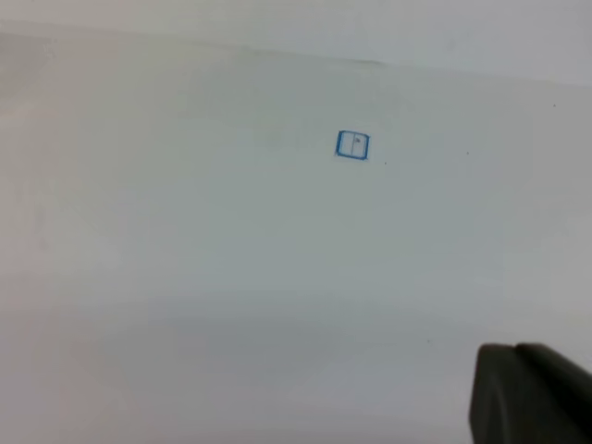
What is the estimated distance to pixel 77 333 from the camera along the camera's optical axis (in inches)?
11.20

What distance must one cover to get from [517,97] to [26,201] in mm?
456

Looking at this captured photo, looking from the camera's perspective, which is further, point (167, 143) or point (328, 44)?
point (328, 44)

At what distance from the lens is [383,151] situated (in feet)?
1.50

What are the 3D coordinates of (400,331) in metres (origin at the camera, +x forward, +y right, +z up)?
(0.321, 0.065, -0.053)

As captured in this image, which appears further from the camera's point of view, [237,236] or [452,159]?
[452,159]

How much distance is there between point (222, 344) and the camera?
294 millimetres

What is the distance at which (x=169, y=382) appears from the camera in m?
0.27

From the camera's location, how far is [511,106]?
21.43 inches

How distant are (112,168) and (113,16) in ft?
0.72

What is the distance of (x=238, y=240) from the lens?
1.160 feet

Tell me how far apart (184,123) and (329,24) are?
0.623 feet

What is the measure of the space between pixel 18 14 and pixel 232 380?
1.413 feet

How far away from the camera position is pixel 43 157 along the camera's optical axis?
0.38 m

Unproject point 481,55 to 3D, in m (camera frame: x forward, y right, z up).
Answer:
(0.560, 0.192, 0.181)

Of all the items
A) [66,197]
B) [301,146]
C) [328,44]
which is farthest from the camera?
[328,44]

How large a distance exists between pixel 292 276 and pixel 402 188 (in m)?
0.13

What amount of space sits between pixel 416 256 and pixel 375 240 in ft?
0.10

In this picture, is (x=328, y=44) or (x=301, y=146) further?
(x=328, y=44)

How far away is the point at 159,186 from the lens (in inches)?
14.95

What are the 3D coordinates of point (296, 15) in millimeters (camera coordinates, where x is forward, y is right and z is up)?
(528, 9, 208)

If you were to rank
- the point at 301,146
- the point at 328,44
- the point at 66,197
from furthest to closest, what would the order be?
1. the point at 328,44
2. the point at 301,146
3. the point at 66,197

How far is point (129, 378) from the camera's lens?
0.890ft
